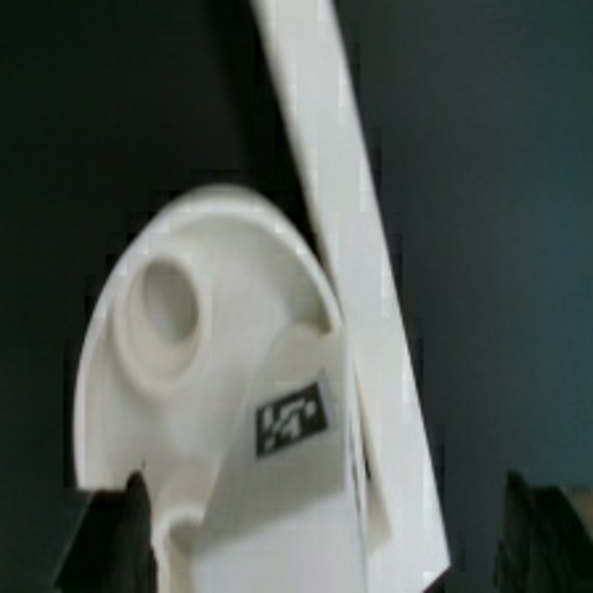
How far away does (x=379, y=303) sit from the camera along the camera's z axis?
160mm

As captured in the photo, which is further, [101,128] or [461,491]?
[461,491]

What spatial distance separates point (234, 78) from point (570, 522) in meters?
0.142

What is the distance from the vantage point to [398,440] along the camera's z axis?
16.8cm

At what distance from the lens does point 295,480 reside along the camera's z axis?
0.332 ft

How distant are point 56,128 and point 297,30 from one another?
96 millimetres

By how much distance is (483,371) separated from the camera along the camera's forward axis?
201mm

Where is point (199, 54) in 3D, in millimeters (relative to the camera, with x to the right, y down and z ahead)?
(-40, -53, 167)

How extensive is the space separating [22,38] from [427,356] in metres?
0.183

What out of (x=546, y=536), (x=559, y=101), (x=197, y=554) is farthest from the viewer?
(x=559, y=101)

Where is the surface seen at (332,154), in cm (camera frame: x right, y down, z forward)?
(1.1, -2.8, 15.0)

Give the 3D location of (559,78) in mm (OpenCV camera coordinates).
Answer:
(117, -54, 189)

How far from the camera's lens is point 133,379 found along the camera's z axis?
0.166m

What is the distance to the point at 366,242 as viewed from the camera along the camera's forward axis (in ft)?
0.512

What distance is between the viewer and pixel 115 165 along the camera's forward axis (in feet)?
0.549

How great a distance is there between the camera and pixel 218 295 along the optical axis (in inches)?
6.69

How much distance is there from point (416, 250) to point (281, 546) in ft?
0.388

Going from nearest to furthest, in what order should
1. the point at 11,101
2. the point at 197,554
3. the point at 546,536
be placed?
the point at 546,536 < the point at 197,554 < the point at 11,101

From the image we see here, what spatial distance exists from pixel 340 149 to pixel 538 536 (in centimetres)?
9.8

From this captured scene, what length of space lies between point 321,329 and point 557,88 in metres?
0.126

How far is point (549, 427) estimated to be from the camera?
210 mm

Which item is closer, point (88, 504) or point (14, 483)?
point (88, 504)

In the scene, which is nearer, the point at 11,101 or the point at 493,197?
the point at 11,101
